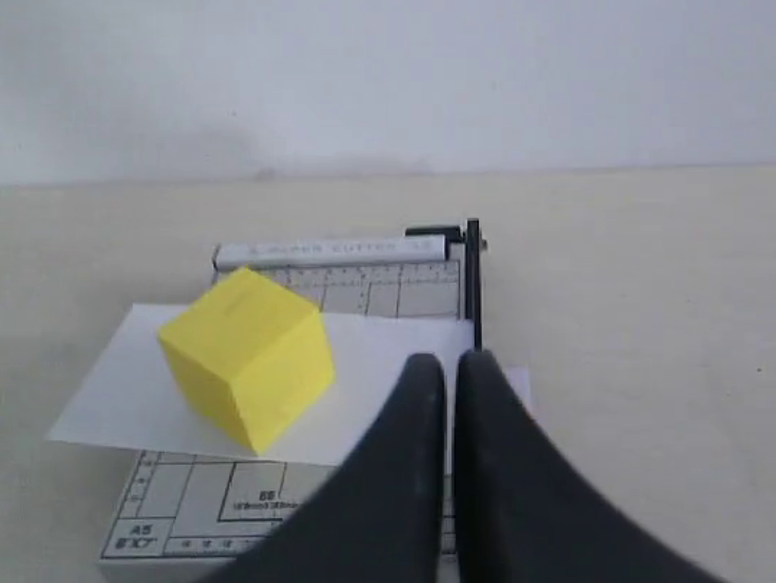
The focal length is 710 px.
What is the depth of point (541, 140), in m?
0.62
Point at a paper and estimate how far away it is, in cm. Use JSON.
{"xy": [130, 404], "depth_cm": 42.0}
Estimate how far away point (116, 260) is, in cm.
58.6
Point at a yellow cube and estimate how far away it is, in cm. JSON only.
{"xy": [248, 351], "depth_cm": 36.1}
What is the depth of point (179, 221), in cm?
62.2
